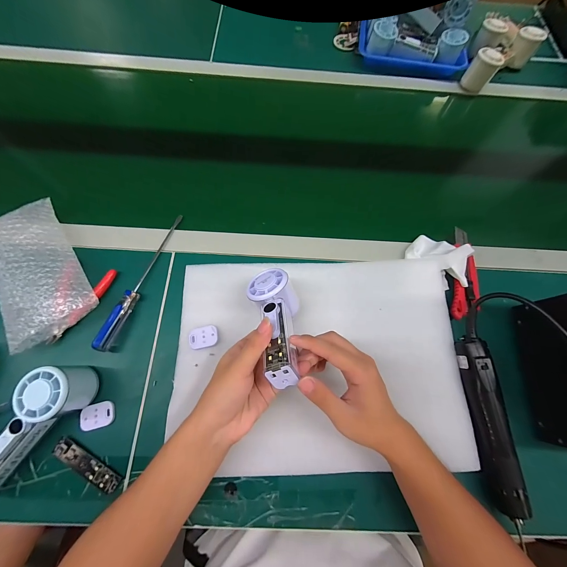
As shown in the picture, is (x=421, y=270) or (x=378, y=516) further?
(x=421, y=270)

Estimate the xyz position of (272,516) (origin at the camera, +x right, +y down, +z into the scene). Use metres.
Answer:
(-0.013, 0.278, 0.299)

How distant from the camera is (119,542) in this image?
236 mm

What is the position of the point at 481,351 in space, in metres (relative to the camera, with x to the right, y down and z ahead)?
(0.256, 0.088, 0.325)

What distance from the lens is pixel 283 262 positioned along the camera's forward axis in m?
0.405

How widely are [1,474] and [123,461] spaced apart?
12.1 cm

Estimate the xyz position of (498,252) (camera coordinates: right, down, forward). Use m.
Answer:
(0.437, -0.064, 0.510)

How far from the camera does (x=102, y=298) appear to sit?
1.213 ft

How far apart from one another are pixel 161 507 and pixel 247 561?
0.166 metres

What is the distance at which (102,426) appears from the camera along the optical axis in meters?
0.319

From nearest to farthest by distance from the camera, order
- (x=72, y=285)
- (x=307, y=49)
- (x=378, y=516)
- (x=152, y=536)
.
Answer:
1. (x=152, y=536)
2. (x=378, y=516)
3. (x=72, y=285)
4. (x=307, y=49)

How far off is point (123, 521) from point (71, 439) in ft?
0.430

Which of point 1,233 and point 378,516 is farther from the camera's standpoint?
point 1,233

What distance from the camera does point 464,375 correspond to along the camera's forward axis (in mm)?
333

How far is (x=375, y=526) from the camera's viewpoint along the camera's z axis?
29.4 centimetres

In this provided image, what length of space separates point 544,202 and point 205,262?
1.570 meters

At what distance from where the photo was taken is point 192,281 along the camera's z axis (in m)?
0.381

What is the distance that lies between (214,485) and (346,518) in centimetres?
16.4

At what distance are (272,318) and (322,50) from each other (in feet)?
2.446

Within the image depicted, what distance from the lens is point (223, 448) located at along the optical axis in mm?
251

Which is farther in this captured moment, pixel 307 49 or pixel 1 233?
pixel 307 49

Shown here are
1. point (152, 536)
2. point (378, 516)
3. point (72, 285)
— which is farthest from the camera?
point (72, 285)

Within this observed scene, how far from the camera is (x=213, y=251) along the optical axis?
0.412 meters
